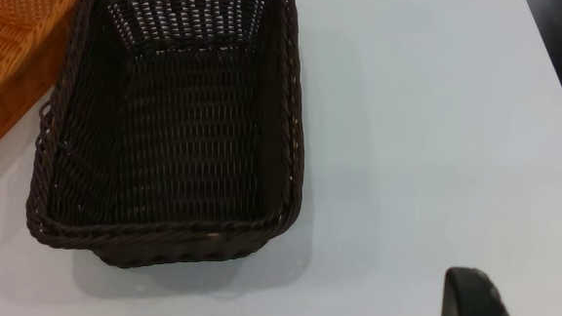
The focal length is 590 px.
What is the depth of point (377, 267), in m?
0.49
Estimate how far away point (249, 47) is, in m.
0.62
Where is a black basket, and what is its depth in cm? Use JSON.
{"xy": [171, 113], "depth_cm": 57.6}
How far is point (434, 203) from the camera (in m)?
0.53
